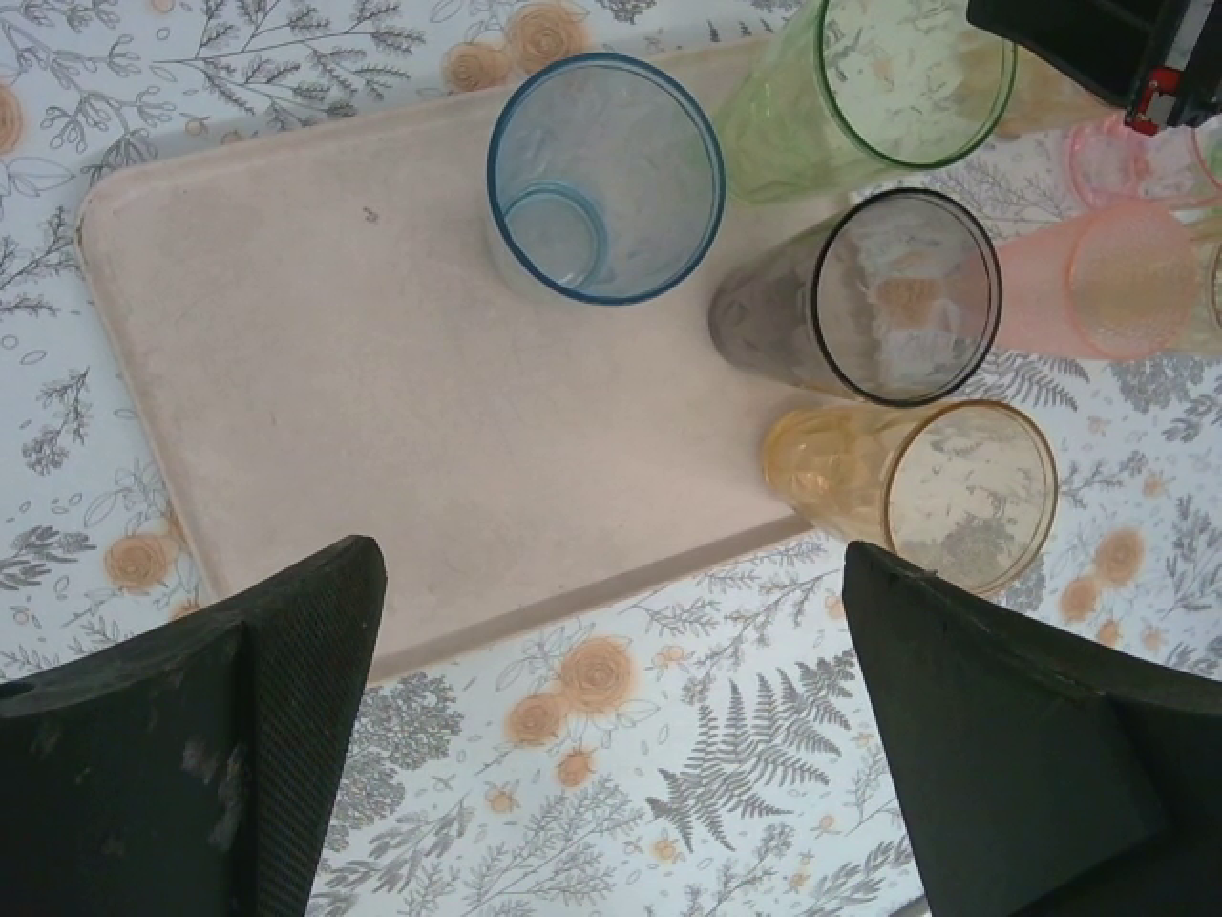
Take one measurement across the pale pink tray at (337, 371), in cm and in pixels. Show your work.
Physical size ≈ 27.3 cm
Opposite edges: (430, 104), (553, 619)
Apparent size = √((553 - 430)² + (619 - 104)²) = 529 px
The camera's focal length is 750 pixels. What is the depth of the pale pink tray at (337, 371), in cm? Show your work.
Depth = focal length · physical size / apparent size = 750 · 27.3 / 529 = 38.7 cm
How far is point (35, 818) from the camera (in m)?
0.062
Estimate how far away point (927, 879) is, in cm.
10.8
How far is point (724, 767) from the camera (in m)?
0.453
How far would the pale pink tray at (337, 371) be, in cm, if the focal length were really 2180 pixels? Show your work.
Depth = focal length · physical size / apparent size = 2180 · 27.3 / 529 = 112.5 cm
